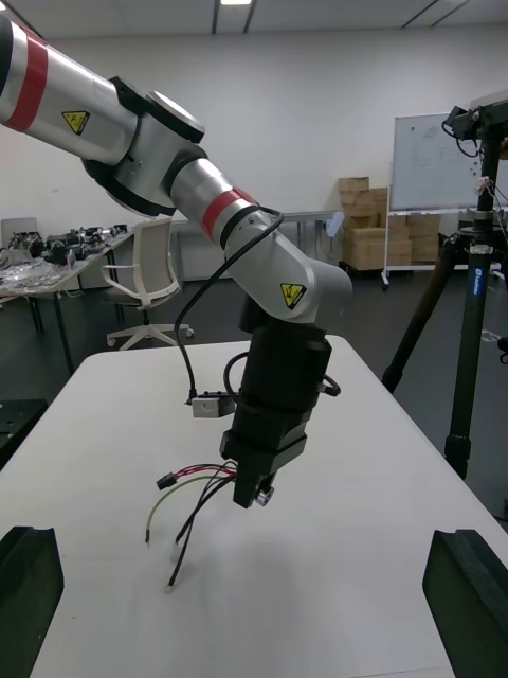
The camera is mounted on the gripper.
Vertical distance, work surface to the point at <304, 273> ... 33.4cm
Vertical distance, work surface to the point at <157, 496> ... 0.0cm
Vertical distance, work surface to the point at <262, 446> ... 15.9cm
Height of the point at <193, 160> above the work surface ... 44.7cm
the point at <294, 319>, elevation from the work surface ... 29.1cm
